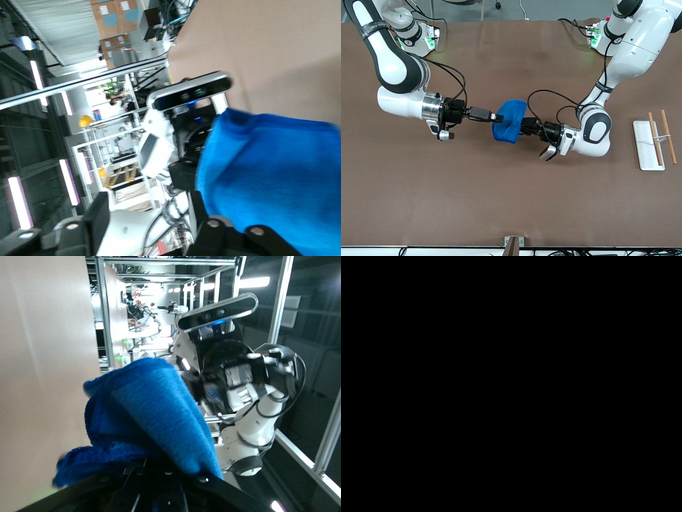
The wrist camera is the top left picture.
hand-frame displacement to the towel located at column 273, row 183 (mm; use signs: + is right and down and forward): (99, -3, 25)
